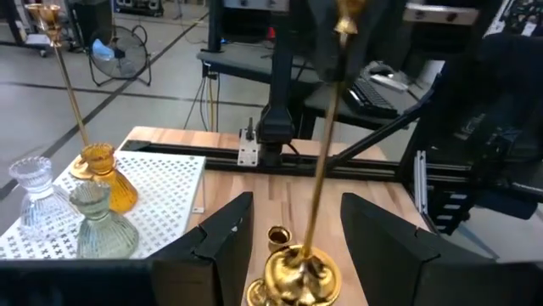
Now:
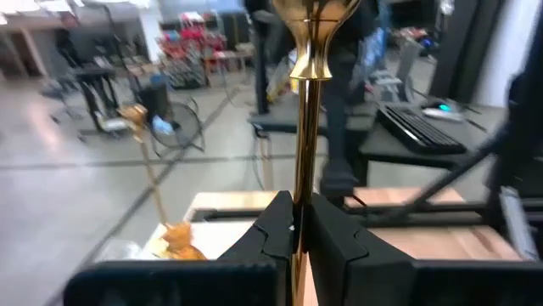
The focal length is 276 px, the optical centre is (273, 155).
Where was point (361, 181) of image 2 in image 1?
[302, 133]
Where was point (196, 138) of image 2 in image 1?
[143, 71]
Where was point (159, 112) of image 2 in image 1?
[100, 35]
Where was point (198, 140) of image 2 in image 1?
[145, 74]
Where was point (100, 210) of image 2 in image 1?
[22, 136]
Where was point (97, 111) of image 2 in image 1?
[18, 21]
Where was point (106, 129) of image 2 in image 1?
[29, 44]
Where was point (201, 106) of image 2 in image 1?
[151, 36]
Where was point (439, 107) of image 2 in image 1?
[387, 75]
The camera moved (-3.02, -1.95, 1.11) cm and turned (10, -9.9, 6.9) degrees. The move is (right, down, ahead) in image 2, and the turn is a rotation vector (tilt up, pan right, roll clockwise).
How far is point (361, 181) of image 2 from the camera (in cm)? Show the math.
Same point in image 1: (302, 133)
Lens distortion: small
Corrected for the turn = (302, 133) rotated by (-10, 9.9, -6.9) degrees = (352, 175)
Shift in x = 352 - 361 = -9 px, too small to triangulate
Estimated depth ~ 96.2 cm
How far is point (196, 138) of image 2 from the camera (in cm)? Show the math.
Same point in image 1: (143, 71)
Lens distortion: small
Corrected for the turn = (143, 71) rotated by (-10, 9.9, -6.9) degrees = (195, 137)
Shift in x = 195 - 196 = -1 px, too small to triangulate
Estimated depth ~ 345.5 cm
